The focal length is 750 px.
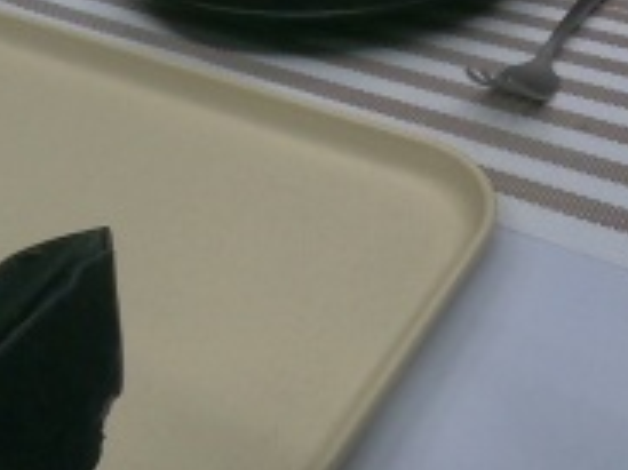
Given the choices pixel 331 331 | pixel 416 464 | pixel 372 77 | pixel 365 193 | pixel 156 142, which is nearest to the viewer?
pixel 416 464

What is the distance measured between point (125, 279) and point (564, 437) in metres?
0.124

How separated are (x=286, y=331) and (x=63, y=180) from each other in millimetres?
102

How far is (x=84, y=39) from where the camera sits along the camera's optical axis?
0.300 m

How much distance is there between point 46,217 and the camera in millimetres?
237

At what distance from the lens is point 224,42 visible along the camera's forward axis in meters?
0.320

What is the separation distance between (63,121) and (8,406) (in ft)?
0.742

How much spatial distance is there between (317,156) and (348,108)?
0.036 metres

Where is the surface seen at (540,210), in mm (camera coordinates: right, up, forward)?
(70, 7, 226)

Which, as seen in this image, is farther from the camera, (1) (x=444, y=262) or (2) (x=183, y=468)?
(1) (x=444, y=262)

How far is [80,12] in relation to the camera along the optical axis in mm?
352

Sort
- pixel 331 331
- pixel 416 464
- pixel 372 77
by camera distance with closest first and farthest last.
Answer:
pixel 416 464
pixel 331 331
pixel 372 77

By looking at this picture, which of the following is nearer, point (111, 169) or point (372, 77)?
point (111, 169)

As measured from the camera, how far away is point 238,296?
206 mm

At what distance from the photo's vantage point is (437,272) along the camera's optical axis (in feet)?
0.681

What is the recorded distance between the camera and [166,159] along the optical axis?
25.5 cm

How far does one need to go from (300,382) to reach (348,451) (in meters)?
0.027

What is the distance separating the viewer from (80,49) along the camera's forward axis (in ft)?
0.989

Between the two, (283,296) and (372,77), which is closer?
(283,296)

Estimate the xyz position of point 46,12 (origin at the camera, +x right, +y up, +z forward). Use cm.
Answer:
(-12.4, 10.4, 35.4)

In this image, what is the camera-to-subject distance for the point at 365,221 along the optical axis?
225 millimetres

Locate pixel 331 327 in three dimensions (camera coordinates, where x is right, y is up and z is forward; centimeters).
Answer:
(0.5, -2.4, 19.6)

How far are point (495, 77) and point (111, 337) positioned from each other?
0.740ft
